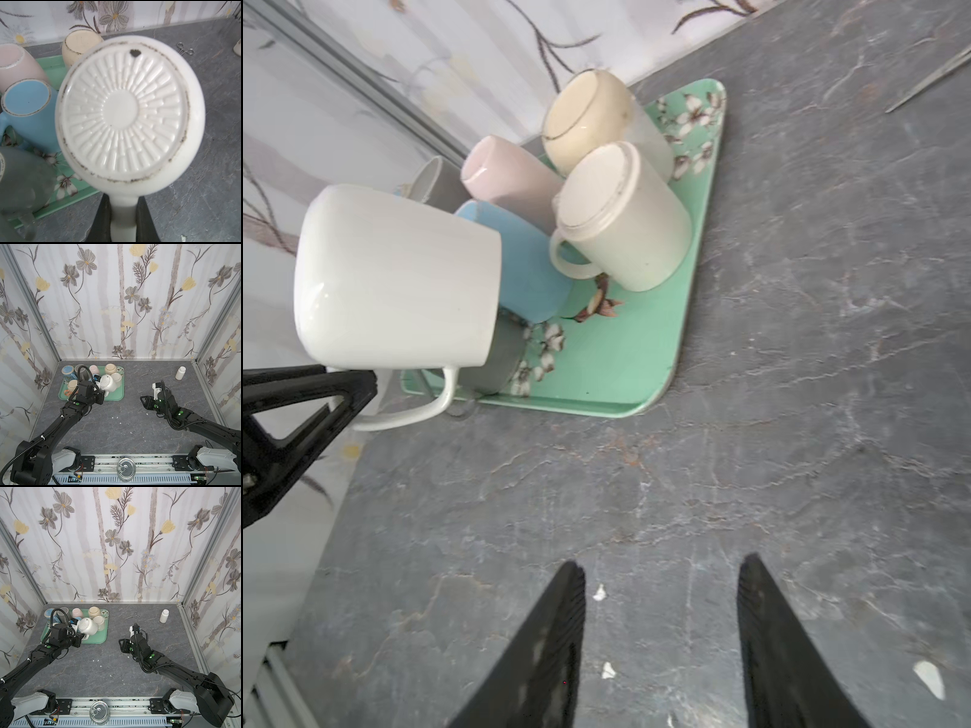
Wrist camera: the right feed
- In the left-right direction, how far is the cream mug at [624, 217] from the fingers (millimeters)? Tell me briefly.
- About 20mm left, I think.
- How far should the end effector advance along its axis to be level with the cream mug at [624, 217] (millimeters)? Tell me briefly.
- The cream mug at [624, 217]: 237mm.
